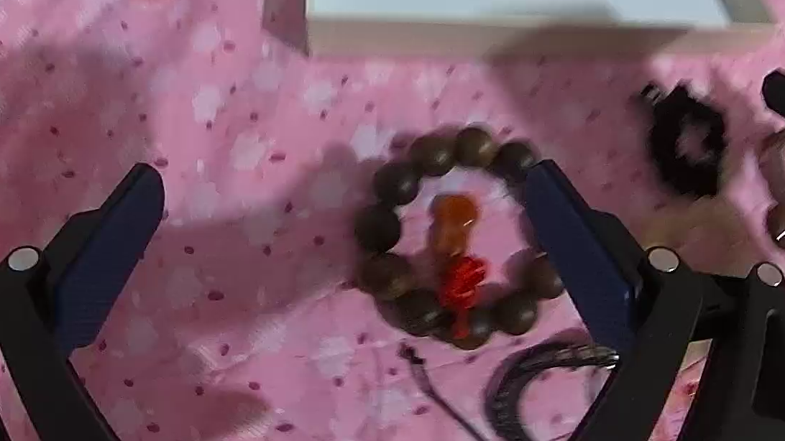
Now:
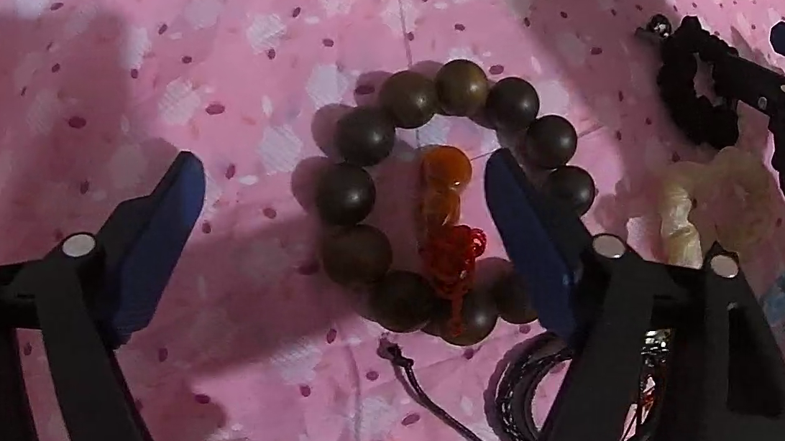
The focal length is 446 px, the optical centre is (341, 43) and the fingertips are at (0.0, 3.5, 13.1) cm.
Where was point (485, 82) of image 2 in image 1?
[494, 145]
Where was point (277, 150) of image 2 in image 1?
[327, 191]
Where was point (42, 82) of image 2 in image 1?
[130, 129]
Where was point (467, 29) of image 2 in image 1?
[484, 97]
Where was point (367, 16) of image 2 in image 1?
[402, 85]
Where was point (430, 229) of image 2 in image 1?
[443, 258]
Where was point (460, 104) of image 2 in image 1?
[472, 162]
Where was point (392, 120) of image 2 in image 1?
[419, 171]
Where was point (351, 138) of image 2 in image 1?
[386, 184]
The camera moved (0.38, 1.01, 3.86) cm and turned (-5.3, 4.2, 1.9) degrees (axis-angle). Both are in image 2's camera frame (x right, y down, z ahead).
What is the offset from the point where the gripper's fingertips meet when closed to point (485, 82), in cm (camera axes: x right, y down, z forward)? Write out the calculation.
Match in image 1: (494, 145)
Lens distortion: too large to triangulate
Depth: about 14.6 cm
Right of the camera: about 4.9 cm
Down from the camera: about 1.3 cm
Offset = (right, down, depth) - fingertips = (4.9, 1.3, 14.6) - (0.0, 3.5, 13.1) = (4.9, -2.2, 1.5) cm
Between the fingers? no
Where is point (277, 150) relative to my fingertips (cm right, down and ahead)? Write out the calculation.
Match in image 1: (327, 191)
Lens distortion: small
Without the rotation = (327, 191) rotated by (5.3, -4.2, -1.9) degrees = (299, 148)
Shift in x = 299 - 277 = 22 px
Pixels from centre = 299 - 341 = -42 px
Depth = (focal length * move right - pixels from centre * move ahead) / shift = (446 * 0.38 - (-42) * 3.86) / 22 = (169.48 - (-162.12)) / 22 = 331.6 / 22 = 15.1 cm
Right of the camera = (x - centre x) * depth / focal length = (277 - 341) * 15.1 / 446 = -2.2 cm
Down from the camera = (y - centre y) * depth / focal length = (150 - 43) * 15.1 / 446 = 3.6 cm
Offset = (right, down, depth) - fingertips = (-2.2, 3.6, 15.1) - (0.0, 3.5, 13.1) = (-2.2, 0.1, 2.0) cm
Between the fingers? no
